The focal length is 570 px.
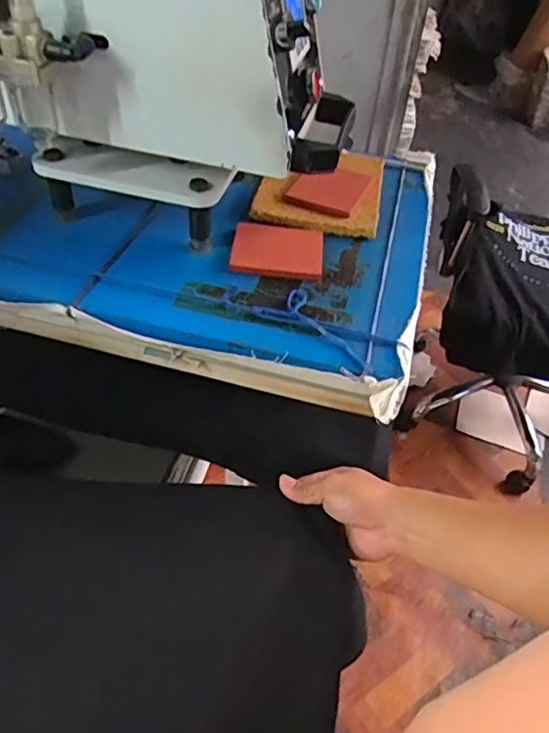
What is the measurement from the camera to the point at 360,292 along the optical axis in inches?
21.52

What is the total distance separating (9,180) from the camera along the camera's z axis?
2.110ft

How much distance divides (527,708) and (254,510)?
0.28m

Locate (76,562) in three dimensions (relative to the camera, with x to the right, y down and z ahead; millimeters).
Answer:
(-164, 162, 469)

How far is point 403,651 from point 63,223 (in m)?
1.23

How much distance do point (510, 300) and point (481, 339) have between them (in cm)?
11.9

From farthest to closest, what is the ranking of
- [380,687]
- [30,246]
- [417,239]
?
[380,687], [417,239], [30,246]

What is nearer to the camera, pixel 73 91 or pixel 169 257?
pixel 73 91

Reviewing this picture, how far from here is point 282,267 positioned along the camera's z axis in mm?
562

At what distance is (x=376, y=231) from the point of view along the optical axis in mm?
621

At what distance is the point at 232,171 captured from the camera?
1.691 feet

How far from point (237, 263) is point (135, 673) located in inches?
14.38

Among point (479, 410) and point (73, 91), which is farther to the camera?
point (479, 410)

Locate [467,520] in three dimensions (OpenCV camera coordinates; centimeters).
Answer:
(15.4, 12.3, 45.3)

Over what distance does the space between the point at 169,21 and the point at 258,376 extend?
293 millimetres

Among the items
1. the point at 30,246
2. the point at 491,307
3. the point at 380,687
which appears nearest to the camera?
the point at 30,246

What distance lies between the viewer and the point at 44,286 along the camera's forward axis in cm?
51.9

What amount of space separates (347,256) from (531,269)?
3.755ft

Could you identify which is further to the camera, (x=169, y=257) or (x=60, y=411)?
(x=60, y=411)

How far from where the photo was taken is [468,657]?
4.295ft

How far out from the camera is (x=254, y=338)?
0.49 metres

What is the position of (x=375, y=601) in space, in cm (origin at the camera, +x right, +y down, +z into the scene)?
(24.3, 56.5, 136.1)

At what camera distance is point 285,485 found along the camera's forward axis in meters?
0.56
